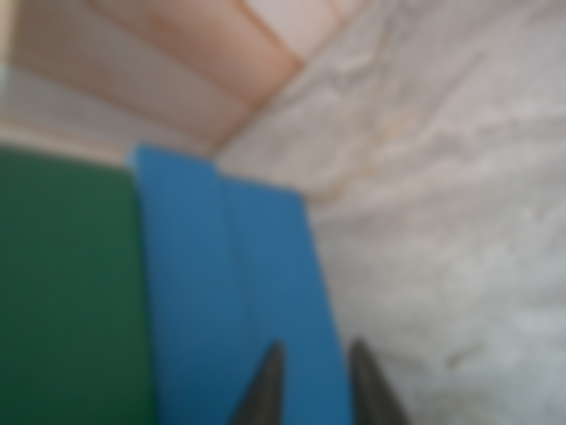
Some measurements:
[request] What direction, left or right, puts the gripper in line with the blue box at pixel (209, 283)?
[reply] left
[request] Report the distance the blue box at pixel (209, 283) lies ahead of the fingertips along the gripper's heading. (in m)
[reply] 0.025 m
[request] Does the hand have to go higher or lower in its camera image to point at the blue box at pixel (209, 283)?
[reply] up
